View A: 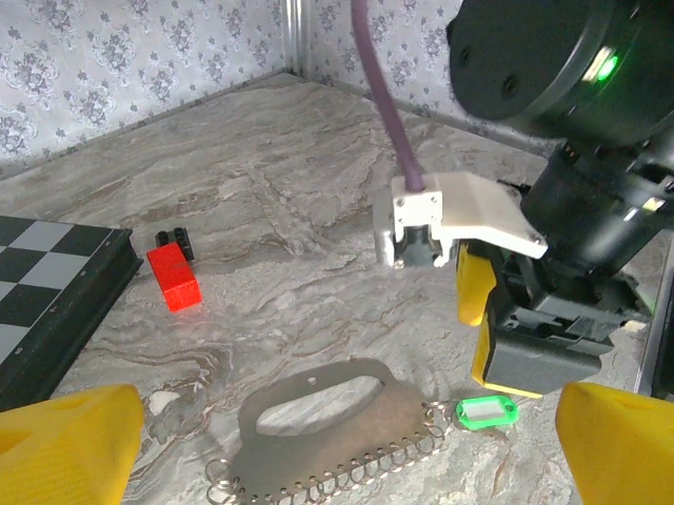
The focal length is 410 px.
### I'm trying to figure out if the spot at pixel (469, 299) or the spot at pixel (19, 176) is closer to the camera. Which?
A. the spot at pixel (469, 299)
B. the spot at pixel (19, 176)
A

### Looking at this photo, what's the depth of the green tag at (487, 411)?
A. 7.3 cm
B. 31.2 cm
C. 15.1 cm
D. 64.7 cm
B

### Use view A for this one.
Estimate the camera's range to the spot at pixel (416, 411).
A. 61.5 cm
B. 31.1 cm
B

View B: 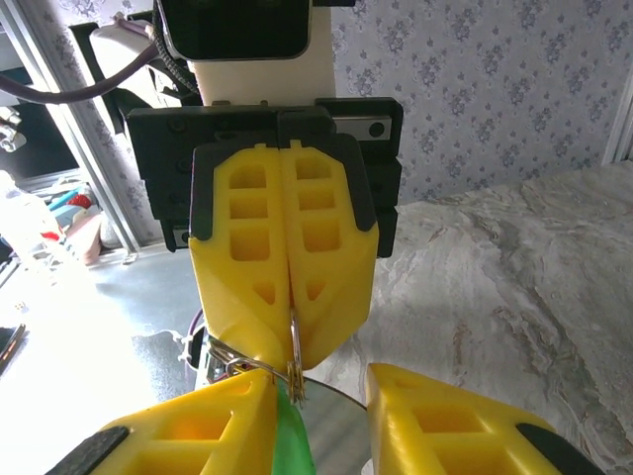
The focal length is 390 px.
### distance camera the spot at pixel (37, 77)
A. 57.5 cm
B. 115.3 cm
A

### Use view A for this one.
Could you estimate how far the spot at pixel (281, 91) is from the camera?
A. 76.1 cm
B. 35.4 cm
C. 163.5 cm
A

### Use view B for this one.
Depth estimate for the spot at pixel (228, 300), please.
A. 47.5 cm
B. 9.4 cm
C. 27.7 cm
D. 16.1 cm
B

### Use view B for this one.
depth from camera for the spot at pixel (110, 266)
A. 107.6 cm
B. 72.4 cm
B

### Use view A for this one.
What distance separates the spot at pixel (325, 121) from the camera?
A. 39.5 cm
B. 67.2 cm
B

